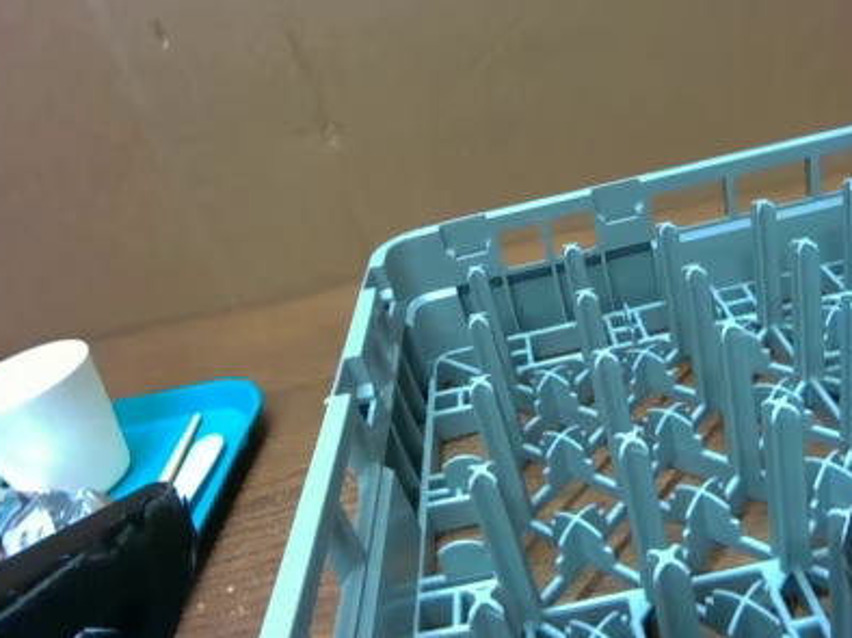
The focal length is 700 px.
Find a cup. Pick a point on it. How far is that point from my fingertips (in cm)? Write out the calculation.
Where the fingertips would meet: at (517, 523), depth ≈ 9.5 cm
Cup: at (37, 420), depth ≈ 39.0 cm
Ahead = object depth − fingertip depth = 39.0 − 9.5 = 29.5 cm
Right of the fingertips ≈ -27.0 cm
Down from the fingertips ≈ 5.2 cm
Distance = √(ahead² + right² + down²) = √(29.5² + (-27.0)² + 5.2²) = 40.3 cm
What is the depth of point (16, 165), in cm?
59.3
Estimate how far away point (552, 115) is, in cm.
58.8
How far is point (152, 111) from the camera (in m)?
0.576
